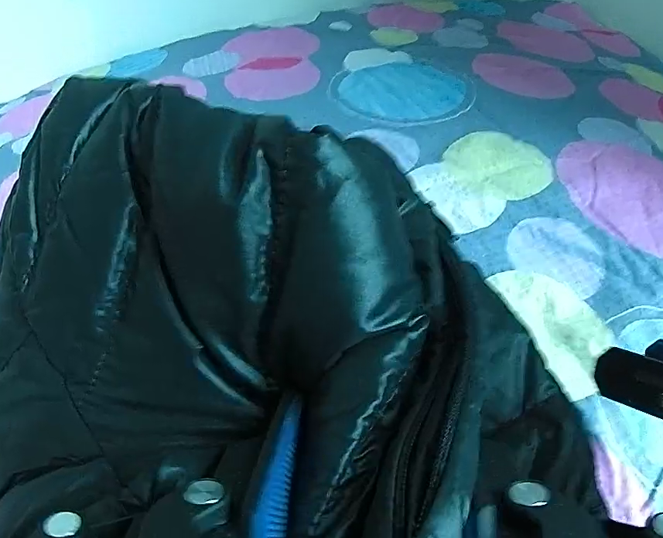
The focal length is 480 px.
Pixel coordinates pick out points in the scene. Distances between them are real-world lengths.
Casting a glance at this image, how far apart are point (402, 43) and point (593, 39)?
1.159ft

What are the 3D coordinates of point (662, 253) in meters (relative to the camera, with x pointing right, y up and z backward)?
(0.256, 0.014, -0.306)

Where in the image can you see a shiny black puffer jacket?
(216, 290)

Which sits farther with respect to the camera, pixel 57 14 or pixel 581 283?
pixel 57 14

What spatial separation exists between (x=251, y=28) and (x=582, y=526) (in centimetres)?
74.9

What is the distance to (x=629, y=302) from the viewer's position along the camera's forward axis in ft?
0.913

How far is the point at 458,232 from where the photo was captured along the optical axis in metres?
0.338

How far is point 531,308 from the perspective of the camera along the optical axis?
287 mm

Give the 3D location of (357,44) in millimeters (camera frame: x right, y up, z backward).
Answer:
(30, 306, -599)

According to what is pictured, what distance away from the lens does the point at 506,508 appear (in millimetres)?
72

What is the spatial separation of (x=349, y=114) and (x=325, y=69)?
121 millimetres

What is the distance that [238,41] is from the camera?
62.9cm

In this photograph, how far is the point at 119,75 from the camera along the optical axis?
59.6cm

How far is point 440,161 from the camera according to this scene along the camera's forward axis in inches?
15.84

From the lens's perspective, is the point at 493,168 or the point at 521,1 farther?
the point at 521,1

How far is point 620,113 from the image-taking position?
467 mm

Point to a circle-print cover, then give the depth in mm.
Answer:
(641, 189), 363 mm

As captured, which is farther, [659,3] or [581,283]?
[659,3]

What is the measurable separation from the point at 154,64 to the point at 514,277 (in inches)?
22.38
